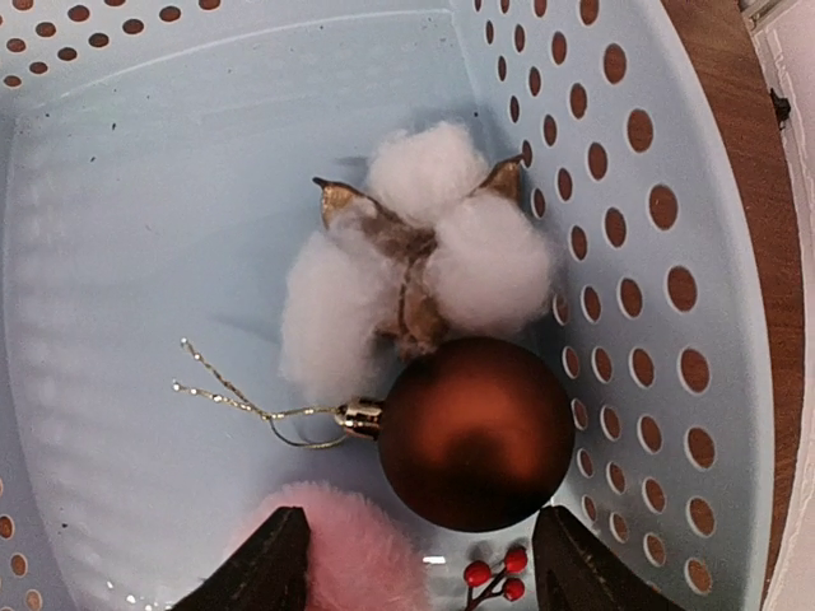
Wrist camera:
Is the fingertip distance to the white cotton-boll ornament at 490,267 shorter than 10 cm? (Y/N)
Y.
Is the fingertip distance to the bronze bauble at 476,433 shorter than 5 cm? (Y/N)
Y.
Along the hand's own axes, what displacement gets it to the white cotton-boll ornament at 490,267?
Right: 1.5 cm / up: 5.6 cm / forward: 2.8 cm.
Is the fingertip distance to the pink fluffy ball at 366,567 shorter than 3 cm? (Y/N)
Y.
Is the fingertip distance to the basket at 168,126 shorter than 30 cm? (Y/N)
Y.
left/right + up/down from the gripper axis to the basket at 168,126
Left: 8.8 cm / up: 9.3 cm.
